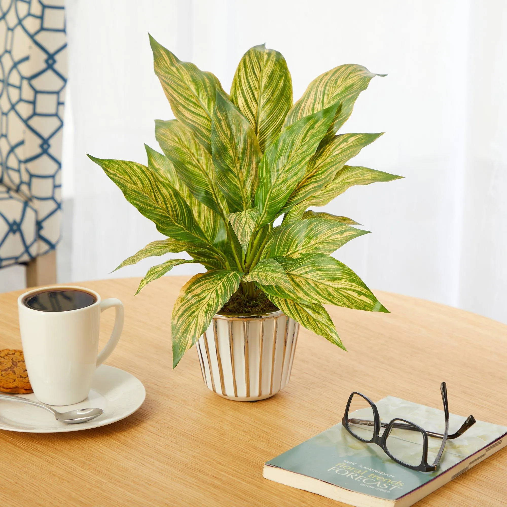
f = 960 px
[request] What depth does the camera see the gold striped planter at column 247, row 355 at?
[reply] 37.3 inches.
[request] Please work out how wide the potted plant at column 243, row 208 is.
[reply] 13.4 inches.
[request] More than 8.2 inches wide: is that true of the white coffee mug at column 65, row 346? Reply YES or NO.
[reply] NO.
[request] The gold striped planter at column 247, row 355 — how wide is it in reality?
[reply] 4.0 inches.
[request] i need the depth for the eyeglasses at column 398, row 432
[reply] 35.1 inches.
